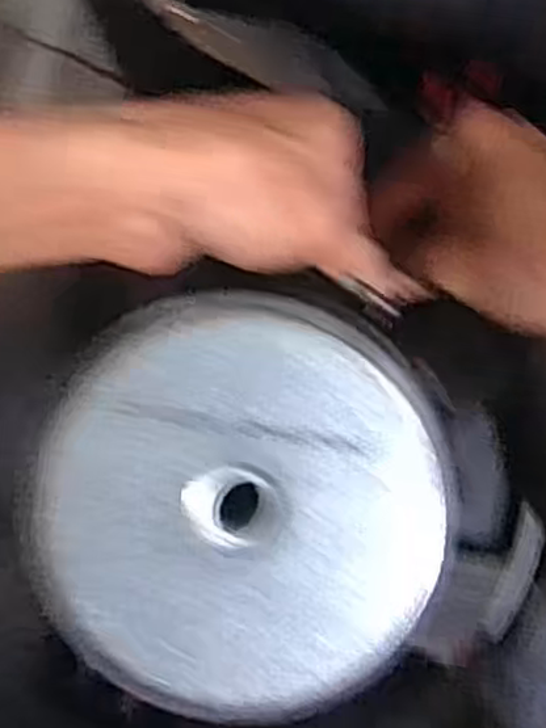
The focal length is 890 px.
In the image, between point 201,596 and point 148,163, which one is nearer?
point 148,163

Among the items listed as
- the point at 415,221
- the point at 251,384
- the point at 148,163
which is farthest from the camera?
the point at 415,221

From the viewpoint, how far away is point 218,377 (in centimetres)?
29.1

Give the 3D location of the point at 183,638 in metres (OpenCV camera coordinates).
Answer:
(-0.029, 0.089, 0.297)

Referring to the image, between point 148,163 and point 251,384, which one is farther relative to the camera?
point 251,384

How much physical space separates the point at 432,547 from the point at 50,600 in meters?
0.124

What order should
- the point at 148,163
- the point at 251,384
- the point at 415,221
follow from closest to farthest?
the point at 148,163, the point at 251,384, the point at 415,221

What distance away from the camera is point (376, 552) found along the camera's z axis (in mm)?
295

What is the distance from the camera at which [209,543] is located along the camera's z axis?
0.296 m

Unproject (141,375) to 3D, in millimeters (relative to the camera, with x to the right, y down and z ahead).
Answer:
(-42, 4, 287)

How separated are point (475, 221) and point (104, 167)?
139mm

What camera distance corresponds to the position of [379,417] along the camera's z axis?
29.1 centimetres

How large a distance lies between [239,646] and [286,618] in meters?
0.018

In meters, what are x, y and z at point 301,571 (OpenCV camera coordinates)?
(0.009, 0.068, 0.298)

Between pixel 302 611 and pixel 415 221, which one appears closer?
pixel 302 611

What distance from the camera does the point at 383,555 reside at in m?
0.295

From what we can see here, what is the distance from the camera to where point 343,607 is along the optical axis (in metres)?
0.297

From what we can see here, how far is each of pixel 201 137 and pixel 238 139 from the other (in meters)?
0.011

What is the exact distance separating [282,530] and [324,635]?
0.120 feet

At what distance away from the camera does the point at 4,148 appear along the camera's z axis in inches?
9.50

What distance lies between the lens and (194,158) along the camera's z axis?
0.253 metres

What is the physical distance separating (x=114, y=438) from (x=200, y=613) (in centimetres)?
6.4

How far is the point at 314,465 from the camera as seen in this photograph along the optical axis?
0.968 ft
